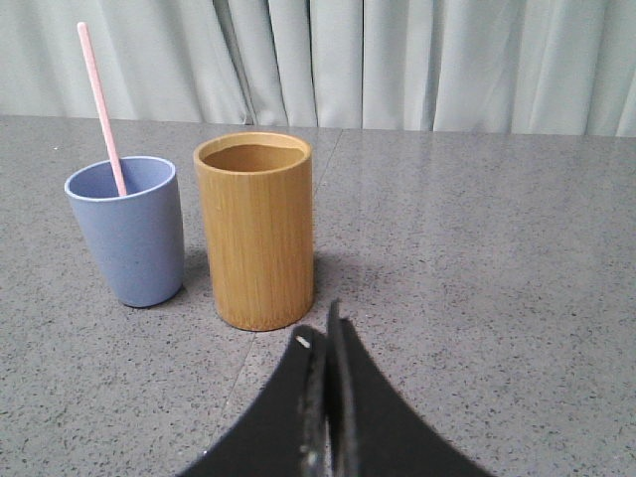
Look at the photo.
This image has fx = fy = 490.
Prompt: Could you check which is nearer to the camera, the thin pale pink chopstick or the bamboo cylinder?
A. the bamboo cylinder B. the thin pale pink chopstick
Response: A.

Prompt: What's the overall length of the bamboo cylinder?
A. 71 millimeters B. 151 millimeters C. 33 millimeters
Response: B.

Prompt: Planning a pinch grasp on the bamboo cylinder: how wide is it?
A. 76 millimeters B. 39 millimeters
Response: A.

